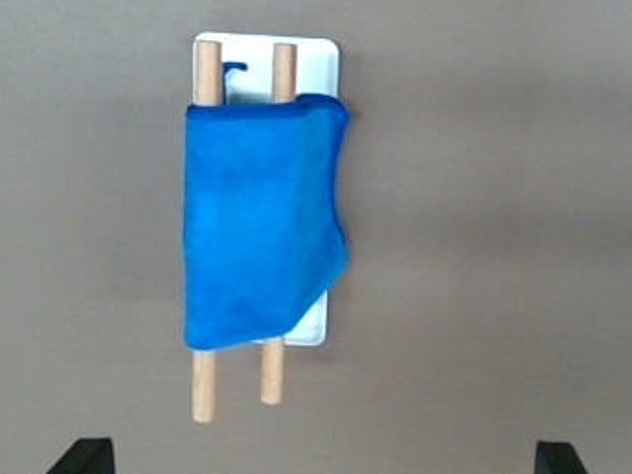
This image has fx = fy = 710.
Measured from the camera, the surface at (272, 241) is 44.8 cm away.
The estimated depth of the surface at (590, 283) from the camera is 56.3 cm.
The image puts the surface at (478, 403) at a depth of 59.5 cm.
